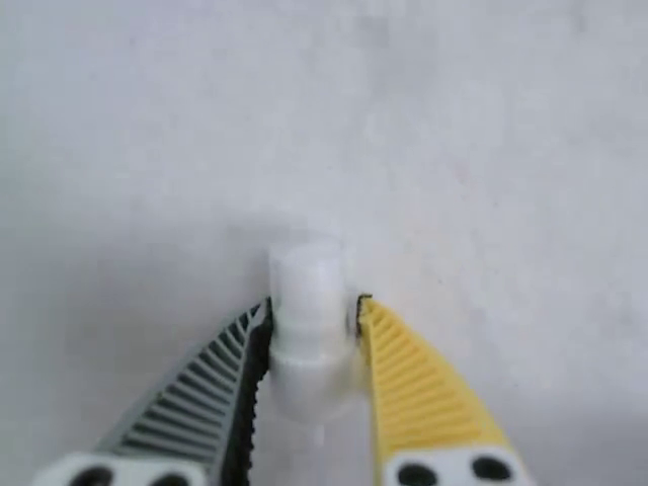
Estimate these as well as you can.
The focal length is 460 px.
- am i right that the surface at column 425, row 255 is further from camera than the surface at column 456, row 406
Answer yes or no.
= Yes
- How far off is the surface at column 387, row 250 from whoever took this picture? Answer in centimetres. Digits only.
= 13.3
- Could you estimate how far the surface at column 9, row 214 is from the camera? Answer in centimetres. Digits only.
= 12.6
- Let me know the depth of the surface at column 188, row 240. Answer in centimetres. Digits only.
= 13.0
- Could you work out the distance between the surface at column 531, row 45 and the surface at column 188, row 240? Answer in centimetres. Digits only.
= 10.3
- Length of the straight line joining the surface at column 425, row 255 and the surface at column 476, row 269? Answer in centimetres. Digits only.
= 1.6
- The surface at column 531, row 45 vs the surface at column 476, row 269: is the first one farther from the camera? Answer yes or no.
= No
